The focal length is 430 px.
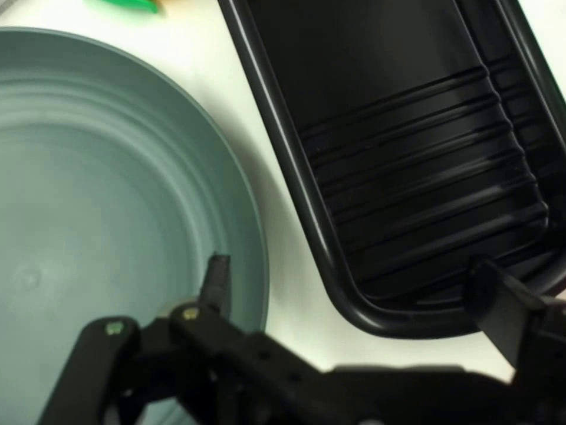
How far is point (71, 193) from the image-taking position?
0.230 meters

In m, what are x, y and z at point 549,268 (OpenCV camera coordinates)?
(0.128, 0.027, 0.215)

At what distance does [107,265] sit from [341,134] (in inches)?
5.75

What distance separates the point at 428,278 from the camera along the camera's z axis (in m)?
0.234

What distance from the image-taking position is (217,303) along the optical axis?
0.408ft

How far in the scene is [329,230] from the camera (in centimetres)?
21.1

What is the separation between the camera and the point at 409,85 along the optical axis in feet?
0.812

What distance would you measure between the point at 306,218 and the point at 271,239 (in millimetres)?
33

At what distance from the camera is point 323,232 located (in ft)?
0.689

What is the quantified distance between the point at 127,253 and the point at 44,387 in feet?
0.262

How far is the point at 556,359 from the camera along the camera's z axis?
93 millimetres

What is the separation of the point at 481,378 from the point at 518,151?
18.6 cm

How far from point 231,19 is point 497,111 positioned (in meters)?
0.155

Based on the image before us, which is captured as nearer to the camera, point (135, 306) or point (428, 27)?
point (135, 306)

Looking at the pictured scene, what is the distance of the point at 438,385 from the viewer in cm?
9.3

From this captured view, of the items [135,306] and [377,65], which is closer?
[135,306]

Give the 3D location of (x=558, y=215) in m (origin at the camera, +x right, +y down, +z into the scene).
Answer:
(0.146, 0.002, 0.237)

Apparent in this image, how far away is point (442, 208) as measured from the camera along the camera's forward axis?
0.239m

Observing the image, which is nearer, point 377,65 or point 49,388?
point 49,388

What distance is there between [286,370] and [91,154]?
7.52 inches

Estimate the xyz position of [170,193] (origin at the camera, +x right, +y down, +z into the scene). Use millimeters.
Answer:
(-61, -10, 230)
